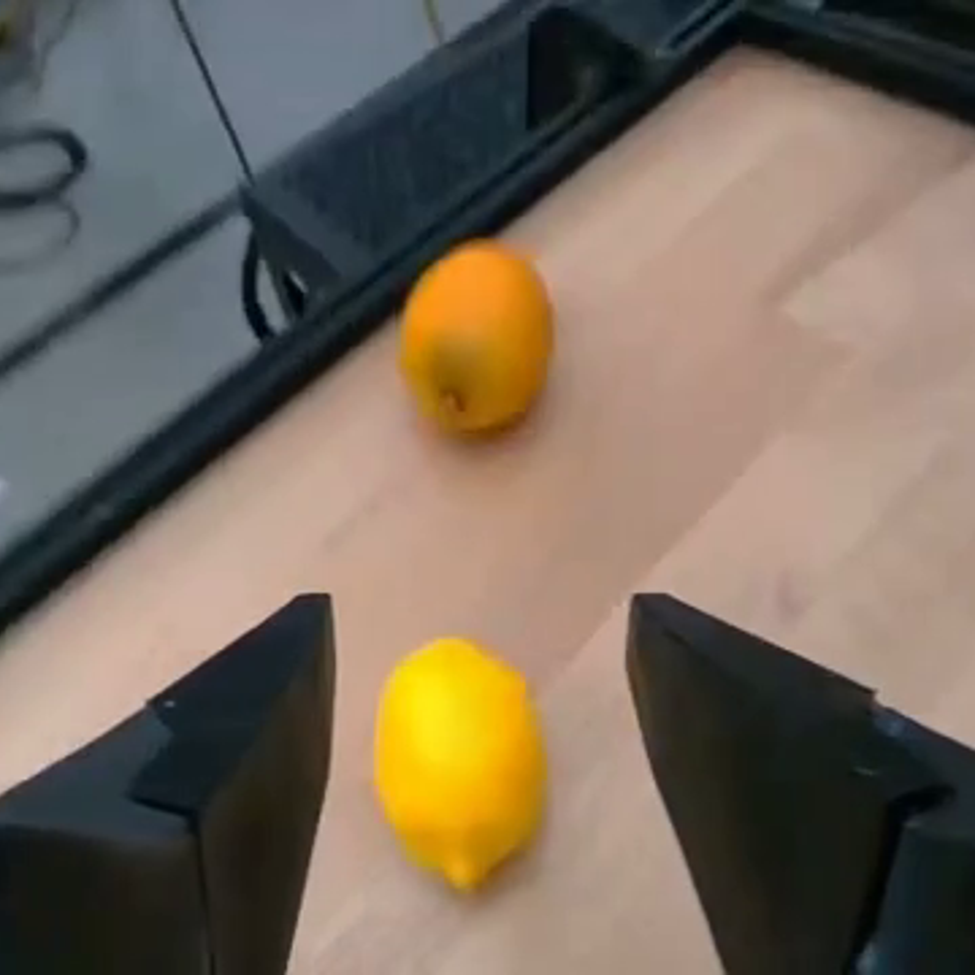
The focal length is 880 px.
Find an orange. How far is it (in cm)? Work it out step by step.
Position in the image: (478, 337)
Edges: (399, 339), (551, 339)
Size in the image = 551 - 399 = 152 px
True size ≈ 5.6 cm
Depth = focal length × true size / size in the image = 880 × 5.6 / 152 = 32.4 cm
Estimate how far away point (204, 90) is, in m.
2.096
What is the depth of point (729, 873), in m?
0.083
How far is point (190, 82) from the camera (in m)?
2.126
